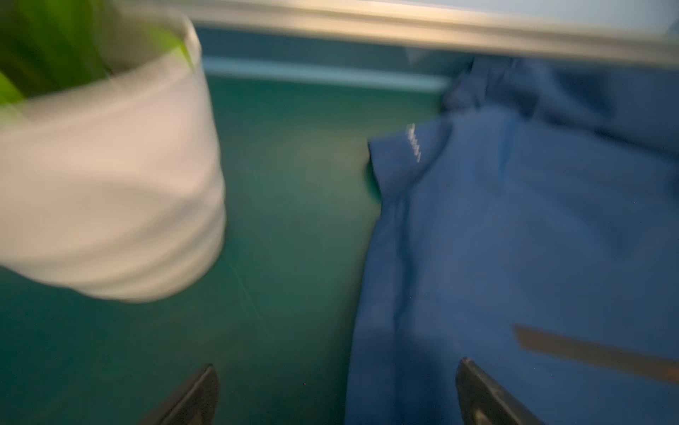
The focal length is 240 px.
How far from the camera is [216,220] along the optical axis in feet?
0.464

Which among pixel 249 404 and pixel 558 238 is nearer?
pixel 249 404

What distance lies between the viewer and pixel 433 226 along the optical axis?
0.519ft

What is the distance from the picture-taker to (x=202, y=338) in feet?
0.431

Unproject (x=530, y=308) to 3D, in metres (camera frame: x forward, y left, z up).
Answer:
(0.136, -0.112, -0.043)

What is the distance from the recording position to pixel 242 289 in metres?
0.149

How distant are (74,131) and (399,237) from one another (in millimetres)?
156

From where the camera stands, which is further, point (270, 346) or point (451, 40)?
point (451, 40)

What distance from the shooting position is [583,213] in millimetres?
177

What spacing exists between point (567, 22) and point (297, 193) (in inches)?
16.93

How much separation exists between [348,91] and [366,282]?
0.251 metres

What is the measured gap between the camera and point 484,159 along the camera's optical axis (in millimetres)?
196

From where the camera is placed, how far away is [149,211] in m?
0.094

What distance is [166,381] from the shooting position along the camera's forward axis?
0.391 ft

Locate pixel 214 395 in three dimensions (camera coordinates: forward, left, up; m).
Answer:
(0.090, 0.046, -0.059)

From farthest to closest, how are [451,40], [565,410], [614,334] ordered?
[451,40]
[614,334]
[565,410]

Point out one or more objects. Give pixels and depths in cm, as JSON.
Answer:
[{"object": "fabric", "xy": [515, 239], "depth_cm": 16.0}, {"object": "white flower pot", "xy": [110, 202], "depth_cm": 8.1}]

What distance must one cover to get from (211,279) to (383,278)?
4.29 inches
